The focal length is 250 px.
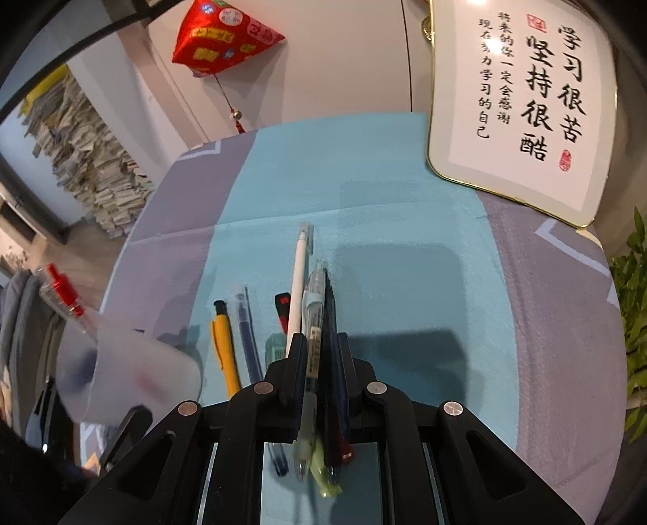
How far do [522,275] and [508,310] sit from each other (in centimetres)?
3.4

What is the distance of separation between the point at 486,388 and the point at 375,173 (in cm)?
20.3

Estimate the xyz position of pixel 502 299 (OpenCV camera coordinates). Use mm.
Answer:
(128, 17, 143)

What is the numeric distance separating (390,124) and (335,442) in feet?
1.04

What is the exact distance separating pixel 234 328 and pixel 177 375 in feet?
0.19

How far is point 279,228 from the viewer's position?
21.2 cm

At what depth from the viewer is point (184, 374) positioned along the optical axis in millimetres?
156

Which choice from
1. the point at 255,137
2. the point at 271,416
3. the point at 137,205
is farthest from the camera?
the point at 137,205

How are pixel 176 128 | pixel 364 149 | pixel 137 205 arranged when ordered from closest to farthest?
pixel 364 149 < pixel 176 128 < pixel 137 205

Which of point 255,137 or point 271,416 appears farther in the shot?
point 255,137

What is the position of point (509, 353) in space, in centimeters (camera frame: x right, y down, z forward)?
(12.5, 5.2, 12.6)

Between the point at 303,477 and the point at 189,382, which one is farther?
the point at 189,382

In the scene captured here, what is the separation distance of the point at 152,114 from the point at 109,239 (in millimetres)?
1343

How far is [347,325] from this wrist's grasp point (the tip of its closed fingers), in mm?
36

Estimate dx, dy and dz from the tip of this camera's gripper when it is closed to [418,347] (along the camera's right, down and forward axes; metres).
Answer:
(0.060, 0.009, 0.016)

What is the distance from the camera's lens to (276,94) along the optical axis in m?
0.43

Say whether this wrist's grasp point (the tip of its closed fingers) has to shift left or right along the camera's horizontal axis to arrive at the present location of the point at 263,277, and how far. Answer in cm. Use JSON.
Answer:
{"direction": "left", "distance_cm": 4.7}

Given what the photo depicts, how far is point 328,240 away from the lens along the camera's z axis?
19.5cm

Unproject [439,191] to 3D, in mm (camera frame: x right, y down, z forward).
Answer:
(105, -75, 195)

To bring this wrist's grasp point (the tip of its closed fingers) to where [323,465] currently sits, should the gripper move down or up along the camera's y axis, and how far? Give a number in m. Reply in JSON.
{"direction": "down", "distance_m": 0.068}

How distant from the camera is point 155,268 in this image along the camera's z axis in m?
0.23

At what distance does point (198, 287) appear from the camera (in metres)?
0.20

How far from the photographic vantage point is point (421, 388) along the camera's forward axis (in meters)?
0.13

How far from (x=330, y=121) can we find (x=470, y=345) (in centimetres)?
30.2

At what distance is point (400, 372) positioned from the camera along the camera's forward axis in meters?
0.14

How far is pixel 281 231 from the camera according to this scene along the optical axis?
0.21 m

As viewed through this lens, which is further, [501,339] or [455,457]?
[501,339]
